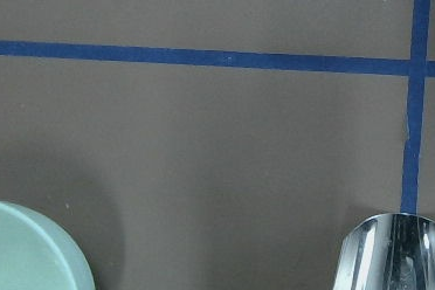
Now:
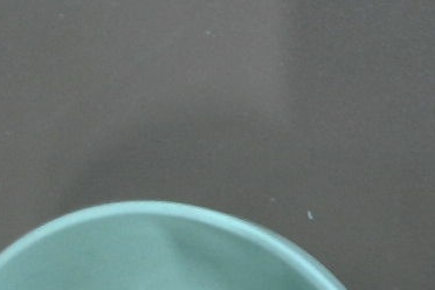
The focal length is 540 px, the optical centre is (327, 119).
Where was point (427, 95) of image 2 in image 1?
[126, 148]
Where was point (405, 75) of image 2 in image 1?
[116, 137]
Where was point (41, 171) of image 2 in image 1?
out of view
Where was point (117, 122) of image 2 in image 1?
out of view
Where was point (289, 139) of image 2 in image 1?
[58, 165]
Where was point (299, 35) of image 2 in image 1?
[67, 112]
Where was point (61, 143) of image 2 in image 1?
out of view
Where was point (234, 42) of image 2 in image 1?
[34, 113]
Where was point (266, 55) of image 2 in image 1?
[49, 121]
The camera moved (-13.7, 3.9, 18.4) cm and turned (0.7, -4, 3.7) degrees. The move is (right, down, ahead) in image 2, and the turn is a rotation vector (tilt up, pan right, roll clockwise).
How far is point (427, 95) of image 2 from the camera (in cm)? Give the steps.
Match in image 1: (126, 148)
Lens distortion: small
Corrected for the turn = (126, 148) rotated by (-0.7, 4, -3.7) degrees = (170, 165)
Parallax in x = 170 - 427 = -257 px
Pixels from centre = 170 - 327 = -157 px
Depth = (focal length * move right - pixels from centre * move ahead) / parallax = (540 * (-13.7) - (-157) * 18.4) / (-257) = (-7398 - (-2888.8)) / (-257) = -4509.2 / (-257) = 17.5 cm
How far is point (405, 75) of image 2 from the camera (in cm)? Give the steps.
Match in image 1: (116, 137)
Lens distortion: small
Corrected for the turn = (116, 137) rotated by (-0.7, 4, -3.7) degrees = (160, 155)
Parallax in x = 160 - 405 = -245 px
Pixels from centre = 160 - 327 = -167 px
Depth = (focal length * move right - pixels from centre * move ahead) / parallax = (540 * (-13.7) - (-167) * 18.4) / (-245) = (-7398 - (-3072.8)) / (-245) = -4325.2 / (-245) = 17.7 cm
